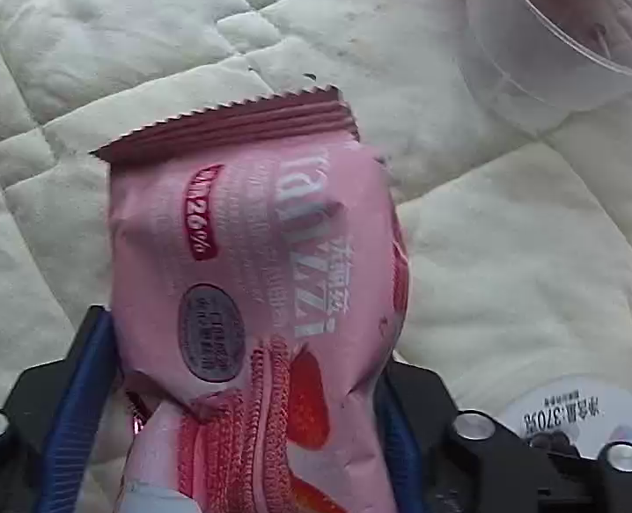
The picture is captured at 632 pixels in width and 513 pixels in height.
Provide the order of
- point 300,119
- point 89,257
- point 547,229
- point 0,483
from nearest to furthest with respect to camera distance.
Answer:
point 0,483 → point 300,119 → point 89,257 → point 547,229

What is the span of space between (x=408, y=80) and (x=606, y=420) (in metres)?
0.110

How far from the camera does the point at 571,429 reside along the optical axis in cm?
11.3

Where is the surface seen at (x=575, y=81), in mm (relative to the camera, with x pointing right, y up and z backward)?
(67, 41, -121)

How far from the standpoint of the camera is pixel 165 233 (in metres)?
0.096

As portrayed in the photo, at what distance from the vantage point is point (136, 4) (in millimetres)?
151

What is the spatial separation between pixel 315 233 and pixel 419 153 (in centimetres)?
7.0

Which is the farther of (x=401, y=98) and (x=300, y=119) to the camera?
(x=401, y=98)

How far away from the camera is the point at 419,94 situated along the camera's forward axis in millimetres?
154

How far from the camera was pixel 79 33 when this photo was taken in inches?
5.71

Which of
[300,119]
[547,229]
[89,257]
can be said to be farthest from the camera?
[547,229]

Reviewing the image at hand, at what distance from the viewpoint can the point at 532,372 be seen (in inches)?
5.30

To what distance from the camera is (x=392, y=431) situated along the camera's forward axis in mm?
87

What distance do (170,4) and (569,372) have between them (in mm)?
161

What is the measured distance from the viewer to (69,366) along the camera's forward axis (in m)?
0.091

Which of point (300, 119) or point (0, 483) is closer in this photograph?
point (0, 483)

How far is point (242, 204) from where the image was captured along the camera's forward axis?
0.092m

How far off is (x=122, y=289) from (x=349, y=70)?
0.093m

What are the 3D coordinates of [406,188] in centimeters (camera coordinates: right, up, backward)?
(2.5, 1.8, -14.5)

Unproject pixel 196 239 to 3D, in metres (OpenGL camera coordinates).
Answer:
(-0.021, 0.003, -0.094)

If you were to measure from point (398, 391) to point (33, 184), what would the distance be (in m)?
0.106

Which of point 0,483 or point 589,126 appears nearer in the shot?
point 0,483

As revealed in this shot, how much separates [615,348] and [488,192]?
6.0cm
